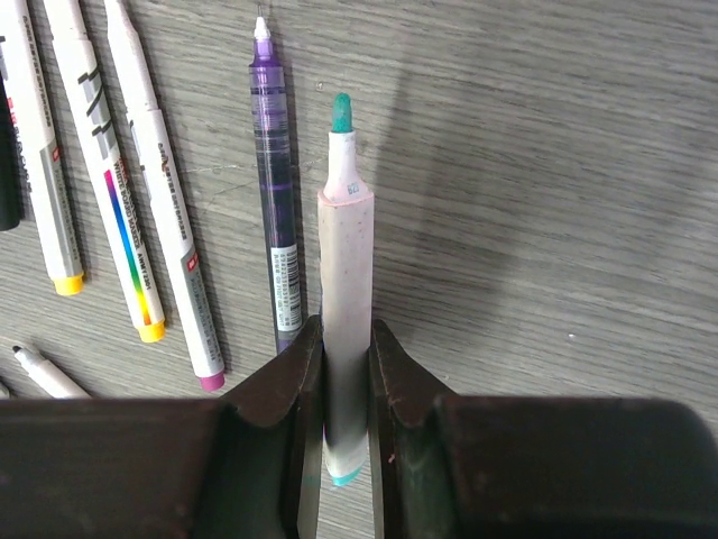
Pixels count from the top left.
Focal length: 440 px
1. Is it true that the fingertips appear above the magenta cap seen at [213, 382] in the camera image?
yes
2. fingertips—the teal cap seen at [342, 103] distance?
~8 centimetres
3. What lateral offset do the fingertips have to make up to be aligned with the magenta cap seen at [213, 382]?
5 centimetres to the left
